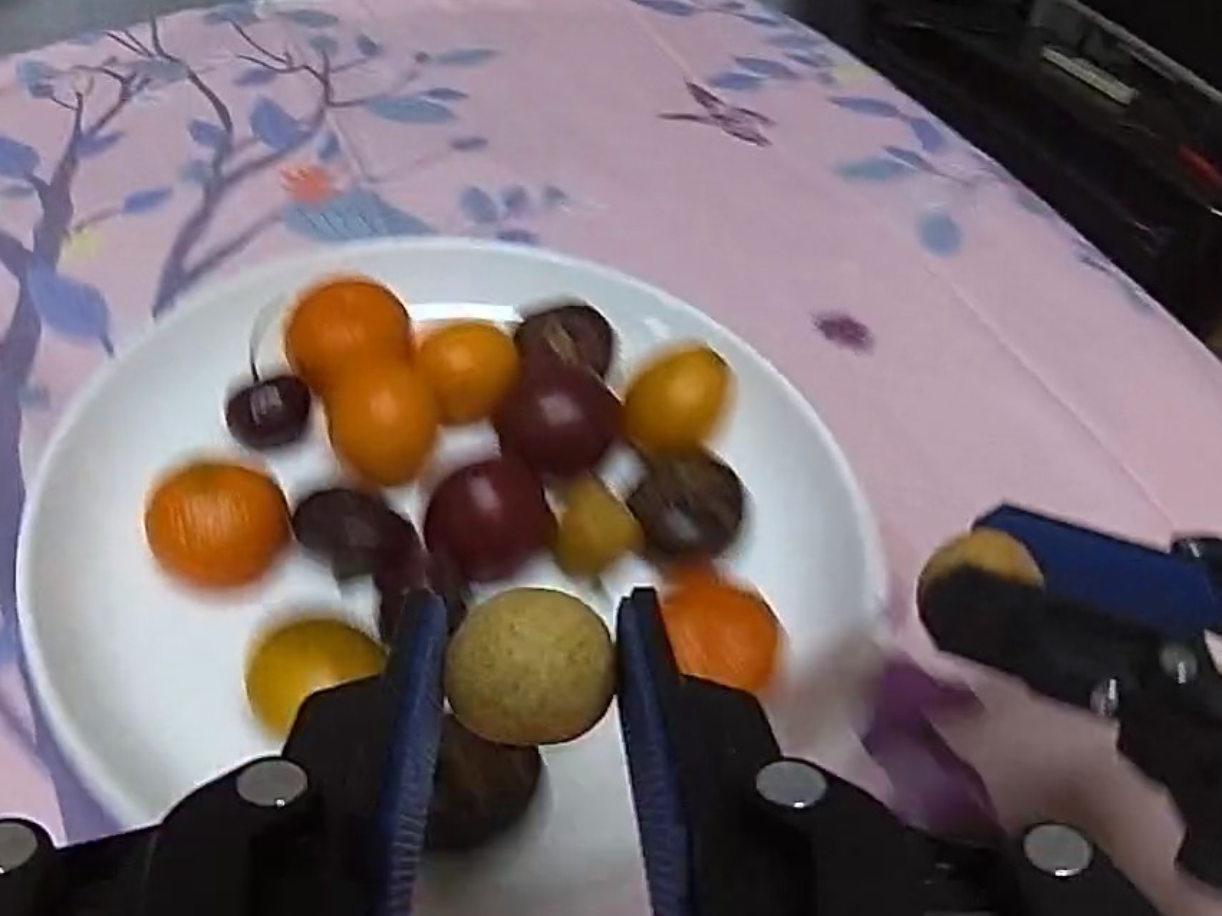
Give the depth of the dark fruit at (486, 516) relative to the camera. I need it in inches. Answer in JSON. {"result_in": 9.6}
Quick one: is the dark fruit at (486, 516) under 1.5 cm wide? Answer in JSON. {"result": false}
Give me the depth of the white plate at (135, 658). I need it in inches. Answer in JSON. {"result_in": 8.8}
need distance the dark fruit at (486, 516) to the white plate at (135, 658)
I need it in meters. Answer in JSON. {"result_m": 0.109}
